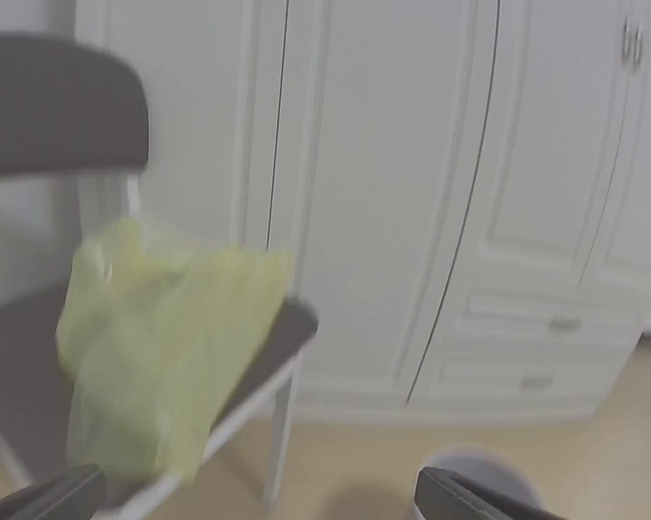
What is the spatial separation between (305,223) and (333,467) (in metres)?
0.55

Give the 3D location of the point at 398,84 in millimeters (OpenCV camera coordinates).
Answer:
(141, -321, 612)

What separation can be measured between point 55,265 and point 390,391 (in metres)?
0.93

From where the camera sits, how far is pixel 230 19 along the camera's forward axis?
530 millimetres

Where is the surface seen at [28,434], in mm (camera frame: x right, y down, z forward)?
(-229, 134, 185)

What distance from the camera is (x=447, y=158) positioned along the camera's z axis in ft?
2.19

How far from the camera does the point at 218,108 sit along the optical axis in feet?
1.90

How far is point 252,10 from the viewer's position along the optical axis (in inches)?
20.91

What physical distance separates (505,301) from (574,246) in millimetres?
228

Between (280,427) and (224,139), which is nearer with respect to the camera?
(280,427)

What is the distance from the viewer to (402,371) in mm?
827

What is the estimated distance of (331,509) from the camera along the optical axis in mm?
605

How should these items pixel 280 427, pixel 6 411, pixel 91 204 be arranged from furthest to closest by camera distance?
pixel 91 204, pixel 280 427, pixel 6 411

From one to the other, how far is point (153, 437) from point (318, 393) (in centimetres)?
68.5

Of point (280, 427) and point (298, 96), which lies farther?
point (298, 96)

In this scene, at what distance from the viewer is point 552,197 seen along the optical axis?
728 millimetres

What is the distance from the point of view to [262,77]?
0.57 meters

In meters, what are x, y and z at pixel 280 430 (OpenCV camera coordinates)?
(-0.068, 0.281, 0.525)

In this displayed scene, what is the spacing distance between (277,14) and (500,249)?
644 mm

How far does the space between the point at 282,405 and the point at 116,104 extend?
561 millimetres

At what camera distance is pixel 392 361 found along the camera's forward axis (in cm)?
81.3

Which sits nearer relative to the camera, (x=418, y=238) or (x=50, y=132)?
(x=50, y=132)

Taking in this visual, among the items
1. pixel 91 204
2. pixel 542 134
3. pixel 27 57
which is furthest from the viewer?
pixel 542 134
